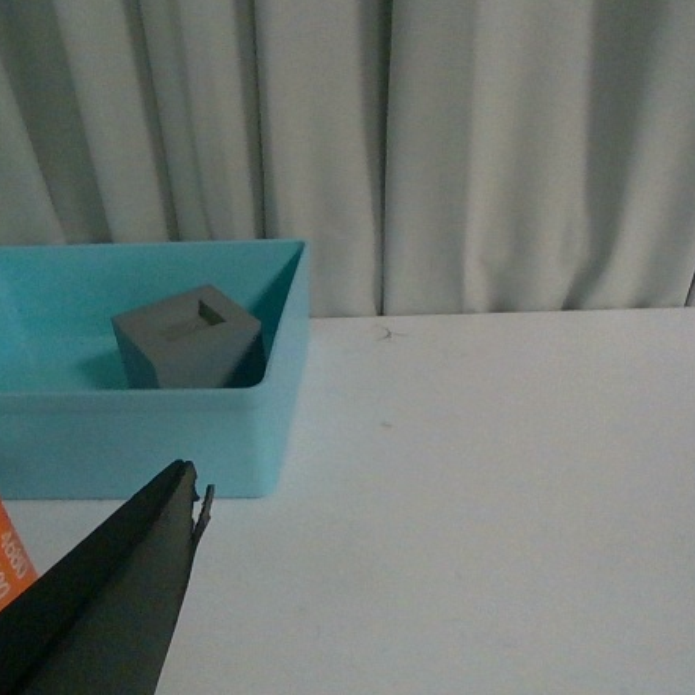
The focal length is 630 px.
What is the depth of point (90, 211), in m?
0.618
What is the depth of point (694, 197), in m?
0.605
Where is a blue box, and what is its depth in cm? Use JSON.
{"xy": [46, 373], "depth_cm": 59.6}
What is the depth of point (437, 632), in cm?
36.4
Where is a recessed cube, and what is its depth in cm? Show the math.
Location: (192, 340)
Edge pixels: (118, 342), (259, 334)
Span in the image = sqrt((259 - 118)^2 + (342 - 334)^2) = 141 px
Actual span: about 11.4 cm
Distance = focal length * actual span / span in the image = 630 * 11.4 / 141 = 50.9 cm
